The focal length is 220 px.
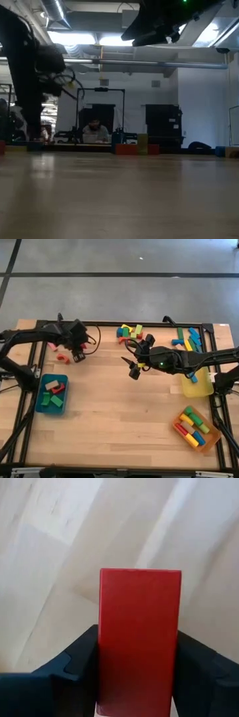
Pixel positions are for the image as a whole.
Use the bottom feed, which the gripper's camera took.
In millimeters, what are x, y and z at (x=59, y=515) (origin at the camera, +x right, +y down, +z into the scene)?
(-44, -60, 155)

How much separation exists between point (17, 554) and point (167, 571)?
0.129m

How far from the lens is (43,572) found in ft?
0.522

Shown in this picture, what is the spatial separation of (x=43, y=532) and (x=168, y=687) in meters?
0.135

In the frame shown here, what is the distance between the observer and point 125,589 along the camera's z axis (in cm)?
7.9

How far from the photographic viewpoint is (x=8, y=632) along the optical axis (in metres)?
0.165

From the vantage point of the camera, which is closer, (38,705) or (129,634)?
(38,705)

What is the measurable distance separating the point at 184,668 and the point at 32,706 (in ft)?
0.190

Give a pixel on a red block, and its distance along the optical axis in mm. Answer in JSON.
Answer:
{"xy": [139, 637], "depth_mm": 80}

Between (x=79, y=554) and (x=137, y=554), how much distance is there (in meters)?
0.042

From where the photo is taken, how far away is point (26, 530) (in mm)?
159

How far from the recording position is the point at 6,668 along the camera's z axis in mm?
167

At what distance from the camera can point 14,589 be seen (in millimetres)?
162

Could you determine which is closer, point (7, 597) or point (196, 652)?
point (196, 652)

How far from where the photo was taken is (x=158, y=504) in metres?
0.147

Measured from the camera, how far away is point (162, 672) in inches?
3.20

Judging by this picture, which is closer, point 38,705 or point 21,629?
point 38,705

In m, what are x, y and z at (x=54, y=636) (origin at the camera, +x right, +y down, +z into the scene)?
(-0.050, 0.030, 0.161)
